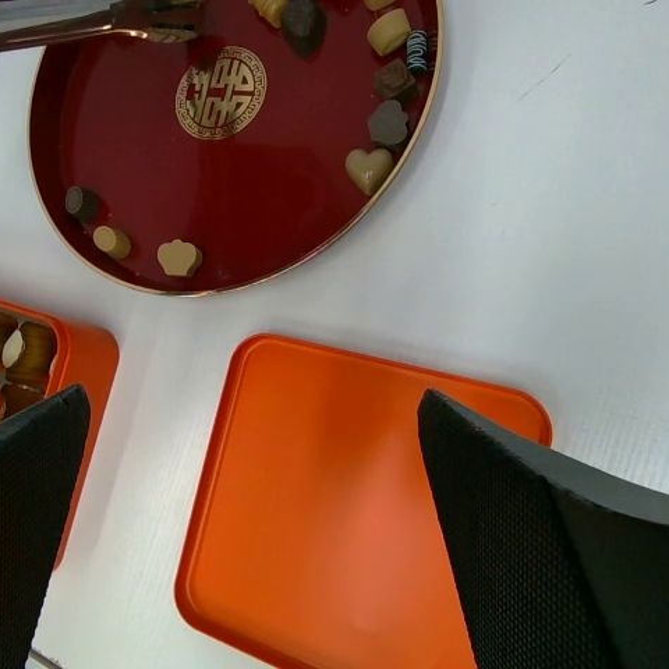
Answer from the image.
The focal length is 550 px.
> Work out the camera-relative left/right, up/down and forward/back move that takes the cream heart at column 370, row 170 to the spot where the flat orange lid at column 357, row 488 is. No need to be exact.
0 inches left / 7 inches down / 0 inches back.
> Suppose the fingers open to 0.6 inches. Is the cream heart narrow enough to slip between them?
No.
